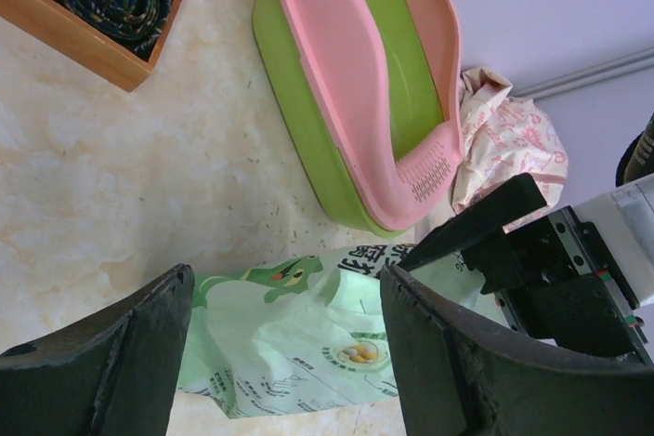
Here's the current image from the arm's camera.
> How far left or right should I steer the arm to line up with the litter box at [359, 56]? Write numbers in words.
Right seventy-two millimetres.
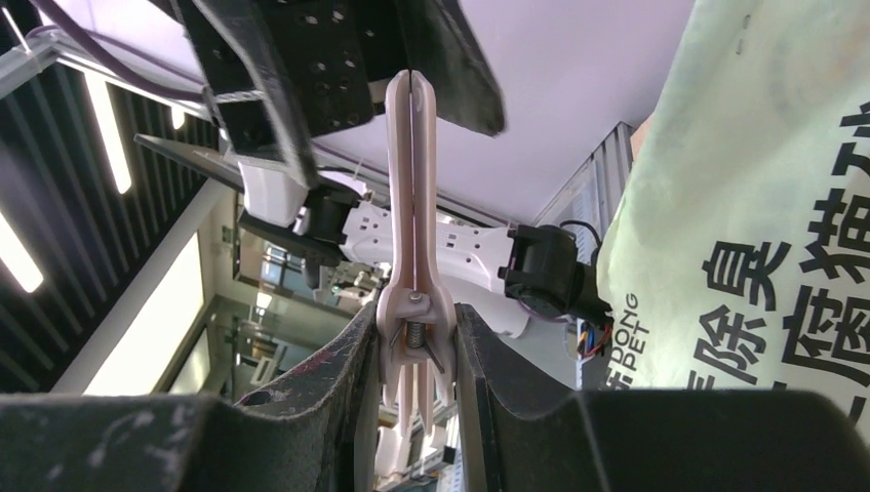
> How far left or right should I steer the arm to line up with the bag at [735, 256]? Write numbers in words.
Right one hundred seven millimetres.
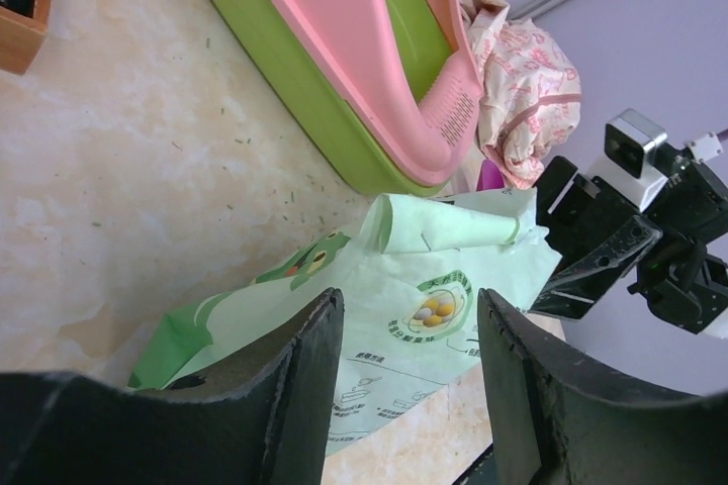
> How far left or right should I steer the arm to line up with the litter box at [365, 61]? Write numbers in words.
Left thirty-seven millimetres.
